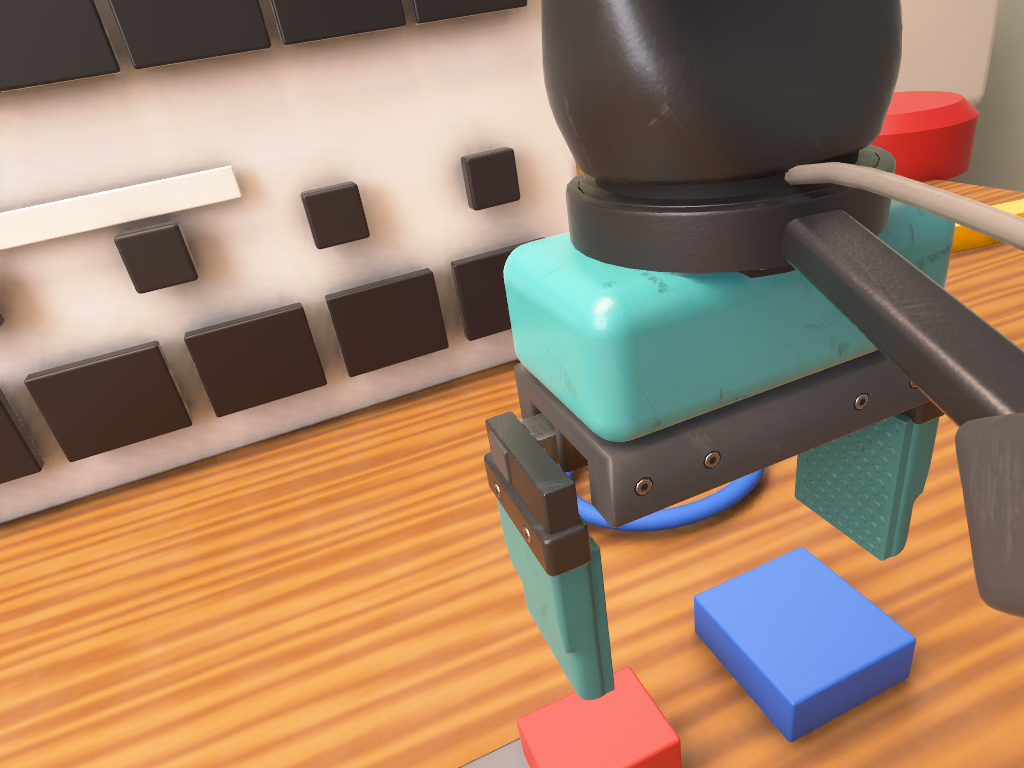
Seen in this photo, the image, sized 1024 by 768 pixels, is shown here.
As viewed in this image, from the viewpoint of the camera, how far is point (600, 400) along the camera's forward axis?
0.436ft

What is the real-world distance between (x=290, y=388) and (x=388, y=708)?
0.386 metres

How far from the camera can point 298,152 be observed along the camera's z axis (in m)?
0.658

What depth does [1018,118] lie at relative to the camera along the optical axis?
207.4 centimetres

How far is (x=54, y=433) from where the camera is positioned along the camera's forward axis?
0.645 metres

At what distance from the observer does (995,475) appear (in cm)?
7.8

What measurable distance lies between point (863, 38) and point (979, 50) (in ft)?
6.733

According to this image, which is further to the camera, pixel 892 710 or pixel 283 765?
pixel 283 765

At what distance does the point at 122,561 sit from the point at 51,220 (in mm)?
313

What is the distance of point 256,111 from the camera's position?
63.0 centimetres

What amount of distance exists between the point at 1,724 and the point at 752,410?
573mm

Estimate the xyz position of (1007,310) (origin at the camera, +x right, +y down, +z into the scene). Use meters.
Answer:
(0.580, -0.086, 0.775)

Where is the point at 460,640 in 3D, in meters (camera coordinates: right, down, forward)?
(-0.037, 0.183, 0.472)

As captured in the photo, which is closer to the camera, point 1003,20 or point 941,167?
point 941,167

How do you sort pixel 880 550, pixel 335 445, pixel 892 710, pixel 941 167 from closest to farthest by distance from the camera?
pixel 880 550
pixel 892 710
pixel 335 445
pixel 941 167

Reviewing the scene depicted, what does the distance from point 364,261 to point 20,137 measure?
1.032 feet

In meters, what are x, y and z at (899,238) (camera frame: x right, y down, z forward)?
(0.084, -0.031, 0.143)

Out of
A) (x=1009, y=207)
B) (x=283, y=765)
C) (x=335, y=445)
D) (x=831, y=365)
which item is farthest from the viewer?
(x=1009, y=207)

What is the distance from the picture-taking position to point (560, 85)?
12.9cm

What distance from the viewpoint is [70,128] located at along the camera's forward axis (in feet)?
1.910

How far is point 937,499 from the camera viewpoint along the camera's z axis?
0.524 m

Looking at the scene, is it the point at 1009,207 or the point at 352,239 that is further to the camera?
the point at 1009,207

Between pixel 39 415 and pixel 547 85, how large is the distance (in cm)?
72.0
